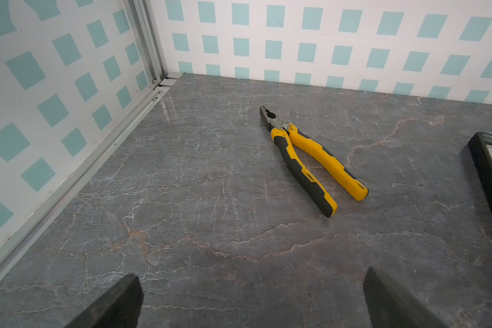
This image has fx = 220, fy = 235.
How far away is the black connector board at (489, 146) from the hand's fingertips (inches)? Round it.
13 inches.
